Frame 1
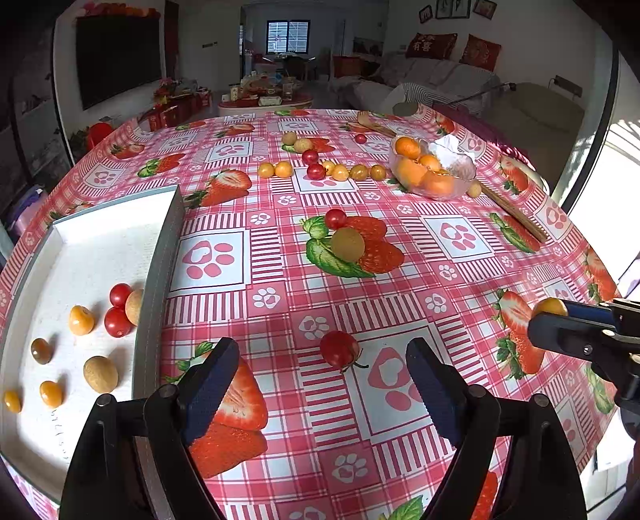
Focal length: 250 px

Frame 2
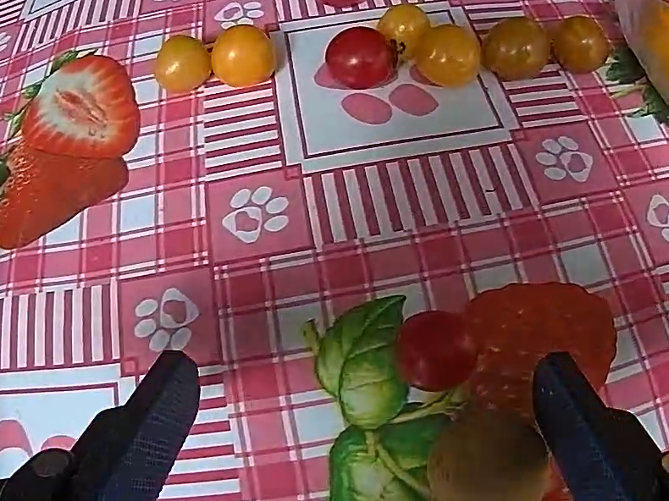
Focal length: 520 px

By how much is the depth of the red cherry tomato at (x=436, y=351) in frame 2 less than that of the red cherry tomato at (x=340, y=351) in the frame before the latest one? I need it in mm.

24 mm.

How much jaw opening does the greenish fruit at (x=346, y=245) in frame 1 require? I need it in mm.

28 mm.

